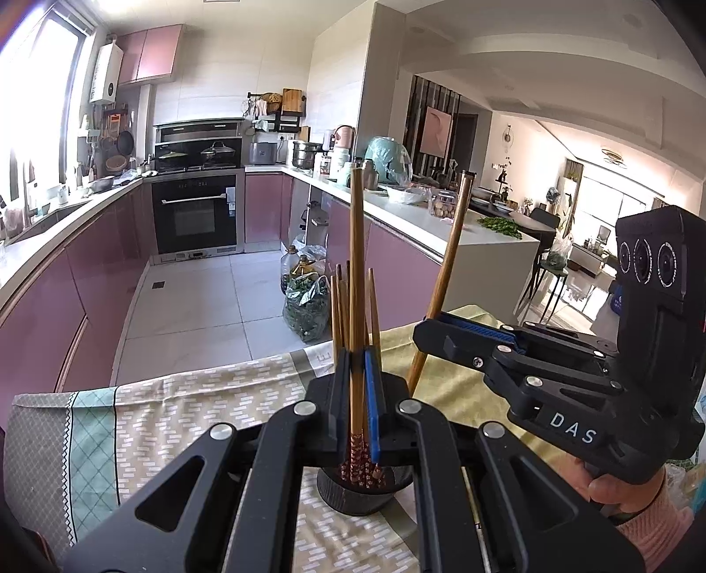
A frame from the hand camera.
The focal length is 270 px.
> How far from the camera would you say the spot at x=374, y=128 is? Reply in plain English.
Roughly 5.4 feet.
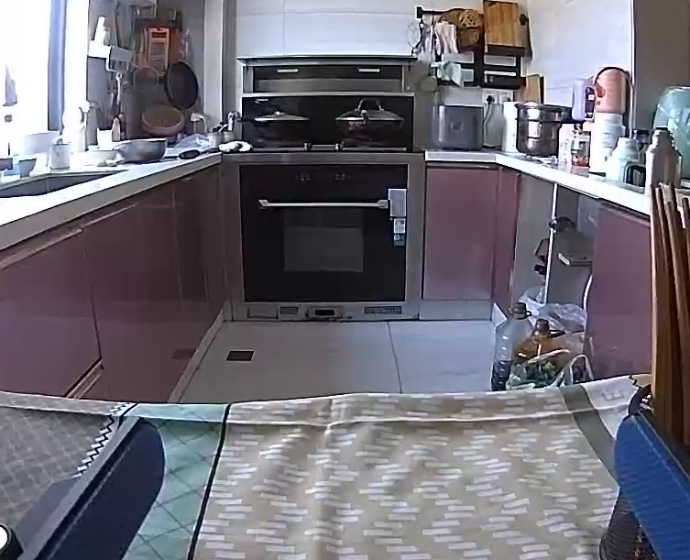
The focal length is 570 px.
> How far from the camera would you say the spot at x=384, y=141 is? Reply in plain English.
Roughly 8.5 feet.
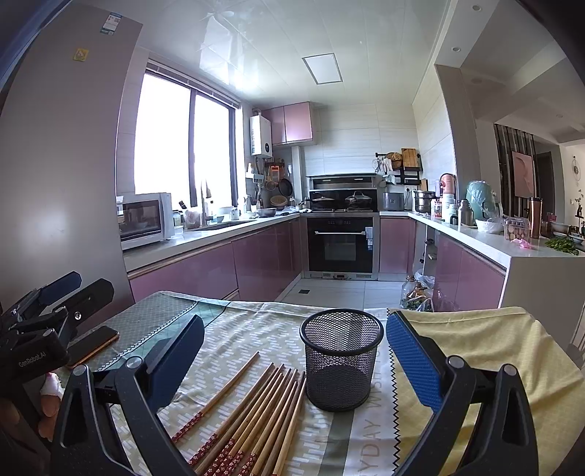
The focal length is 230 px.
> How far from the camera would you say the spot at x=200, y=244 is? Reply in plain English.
Roughly 3.4 feet.
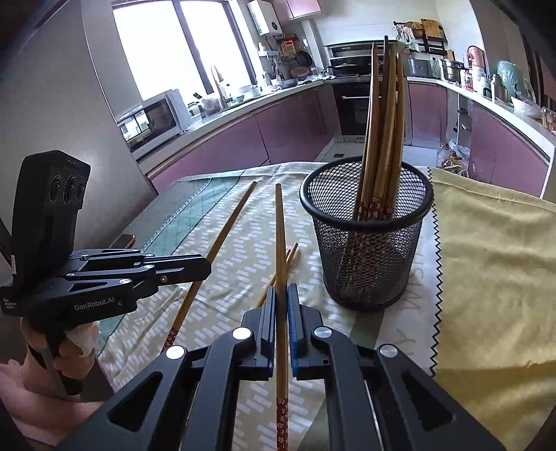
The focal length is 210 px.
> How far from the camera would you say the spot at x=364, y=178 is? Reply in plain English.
Roughly 0.5 feet.
